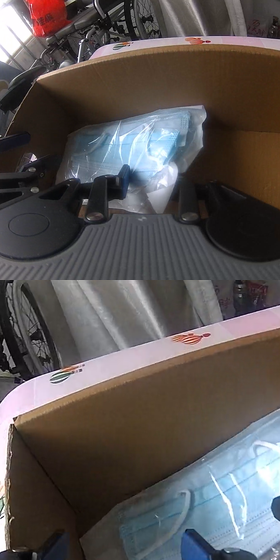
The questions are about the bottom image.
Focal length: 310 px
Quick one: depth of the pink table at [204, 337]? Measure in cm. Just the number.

46.5

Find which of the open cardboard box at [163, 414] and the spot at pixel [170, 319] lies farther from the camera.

spot at pixel [170, 319]

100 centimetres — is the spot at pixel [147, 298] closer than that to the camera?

yes

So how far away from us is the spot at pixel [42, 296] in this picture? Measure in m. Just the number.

0.967

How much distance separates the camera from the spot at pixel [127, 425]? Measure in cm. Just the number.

22.8

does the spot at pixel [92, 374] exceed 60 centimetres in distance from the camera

no

